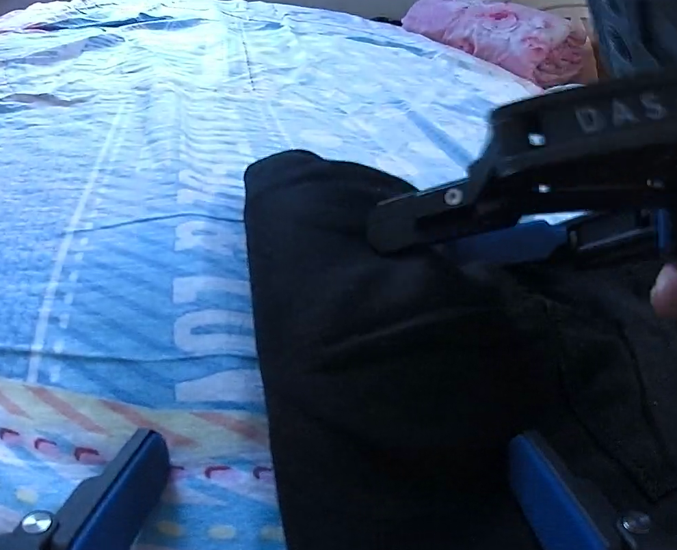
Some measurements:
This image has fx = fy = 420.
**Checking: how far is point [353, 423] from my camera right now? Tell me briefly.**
9.9cm, roughly.

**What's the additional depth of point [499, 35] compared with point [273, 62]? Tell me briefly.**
Roughly 61.5cm.

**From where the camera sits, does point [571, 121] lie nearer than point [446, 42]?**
yes

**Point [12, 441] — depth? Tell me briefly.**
It's roughly 8.8cm from the lens.

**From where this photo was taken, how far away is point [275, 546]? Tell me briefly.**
Estimated at 9.0cm.

